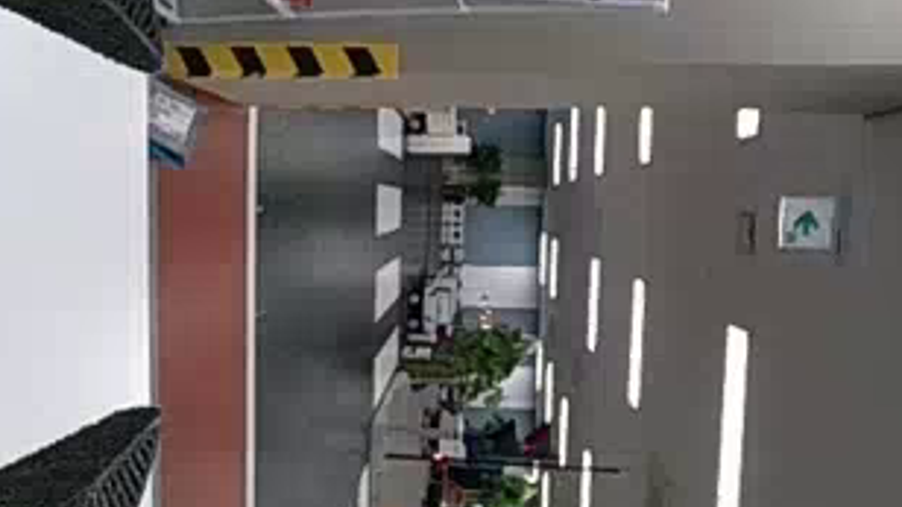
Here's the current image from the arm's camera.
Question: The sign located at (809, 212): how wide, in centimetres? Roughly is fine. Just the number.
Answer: 24

